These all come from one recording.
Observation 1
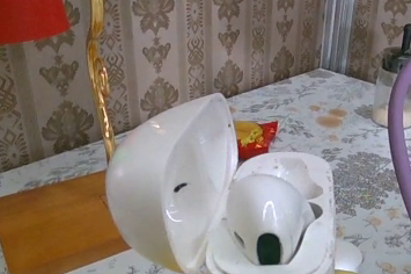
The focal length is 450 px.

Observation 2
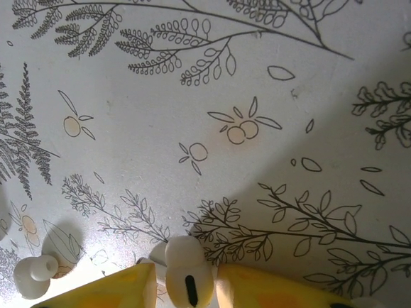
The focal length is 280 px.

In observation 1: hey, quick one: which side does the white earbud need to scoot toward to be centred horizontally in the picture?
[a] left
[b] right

[a]

